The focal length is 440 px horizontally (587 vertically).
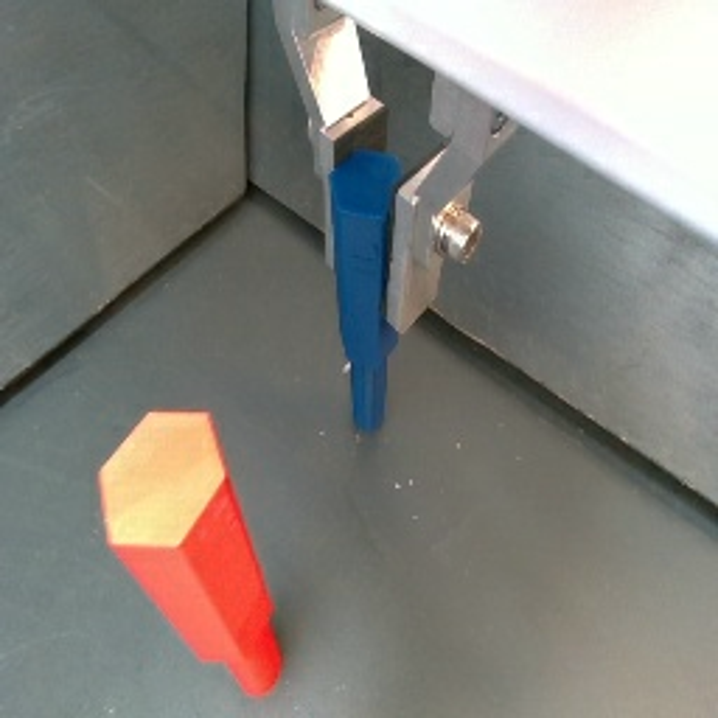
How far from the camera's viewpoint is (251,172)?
0.954 ft

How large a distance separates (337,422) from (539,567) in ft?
0.312

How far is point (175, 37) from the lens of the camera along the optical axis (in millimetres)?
260

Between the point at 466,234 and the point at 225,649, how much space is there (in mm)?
97

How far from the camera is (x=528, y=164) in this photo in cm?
20.5

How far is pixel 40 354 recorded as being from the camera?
21.7cm

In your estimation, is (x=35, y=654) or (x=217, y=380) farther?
(x=217, y=380)

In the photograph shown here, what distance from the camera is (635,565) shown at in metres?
0.169

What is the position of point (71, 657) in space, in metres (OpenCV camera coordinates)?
(-0.100, 0.079, 0.155)

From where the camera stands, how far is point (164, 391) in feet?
0.703

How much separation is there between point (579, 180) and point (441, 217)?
11.8 cm

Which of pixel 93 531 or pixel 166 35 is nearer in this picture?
pixel 93 531

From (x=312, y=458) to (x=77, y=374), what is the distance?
127mm

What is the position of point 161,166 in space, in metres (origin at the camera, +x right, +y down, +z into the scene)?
(-0.110, -0.085, 0.254)

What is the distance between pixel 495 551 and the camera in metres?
0.173

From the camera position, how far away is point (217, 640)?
0.100 metres

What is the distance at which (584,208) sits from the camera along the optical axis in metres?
0.194

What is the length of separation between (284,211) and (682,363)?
0.723 ft

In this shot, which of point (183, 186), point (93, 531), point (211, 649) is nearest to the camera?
point (211, 649)

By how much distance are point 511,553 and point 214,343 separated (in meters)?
0.159

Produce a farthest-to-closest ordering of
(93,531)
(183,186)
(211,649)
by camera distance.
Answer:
(183,186)
(93,531)
(211,649)

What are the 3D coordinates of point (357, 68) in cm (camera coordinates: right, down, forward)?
(0.2, -6.6, 13.1)

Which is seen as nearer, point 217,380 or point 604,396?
point 604,396
